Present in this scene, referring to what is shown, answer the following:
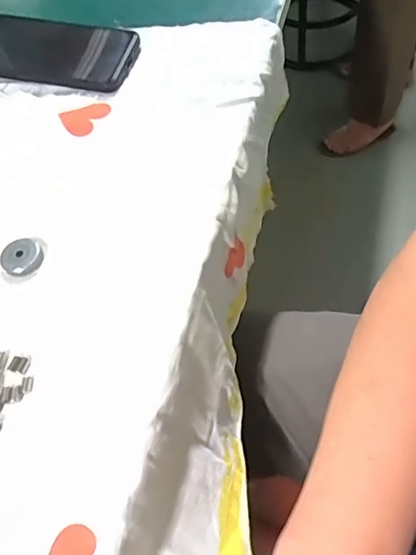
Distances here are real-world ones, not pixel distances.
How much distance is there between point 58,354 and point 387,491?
225 mm

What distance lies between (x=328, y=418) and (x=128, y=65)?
37.7cm

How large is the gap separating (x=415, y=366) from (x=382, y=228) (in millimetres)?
1325

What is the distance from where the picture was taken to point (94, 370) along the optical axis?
1.161ft

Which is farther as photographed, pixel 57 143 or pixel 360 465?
pixel 57 143

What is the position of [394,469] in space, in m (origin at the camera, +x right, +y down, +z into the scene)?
(0.088, 0.091, 0.244)

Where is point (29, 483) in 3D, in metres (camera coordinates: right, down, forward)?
(-0.104, 0.121, 0.325)

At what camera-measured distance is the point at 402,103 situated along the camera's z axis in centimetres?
149.8

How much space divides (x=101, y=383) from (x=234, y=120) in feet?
0.788

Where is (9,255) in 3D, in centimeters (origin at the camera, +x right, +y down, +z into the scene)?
(-14.4, -1.7, 39.9)

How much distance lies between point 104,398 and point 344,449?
16.0 centimetres

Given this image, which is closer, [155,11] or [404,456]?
[404,456]

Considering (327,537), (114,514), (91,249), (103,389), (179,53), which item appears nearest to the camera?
(327,537)

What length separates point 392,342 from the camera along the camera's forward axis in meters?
0.263

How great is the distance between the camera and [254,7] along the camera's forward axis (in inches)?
20.46

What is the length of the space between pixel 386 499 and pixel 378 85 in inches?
56.09

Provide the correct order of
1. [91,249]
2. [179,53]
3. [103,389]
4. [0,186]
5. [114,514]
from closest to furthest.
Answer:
1. [114,514]
2. [103,389]
3. [91,249]
4. [0,186]
5. [179,53]

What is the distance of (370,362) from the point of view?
0.875 feet

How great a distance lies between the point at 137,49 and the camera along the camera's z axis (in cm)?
50.5

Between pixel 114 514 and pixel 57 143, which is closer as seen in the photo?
pixel 114 514

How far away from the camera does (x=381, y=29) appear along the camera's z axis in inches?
50.88

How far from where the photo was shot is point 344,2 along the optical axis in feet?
5.695

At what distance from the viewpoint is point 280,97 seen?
0.548 metres
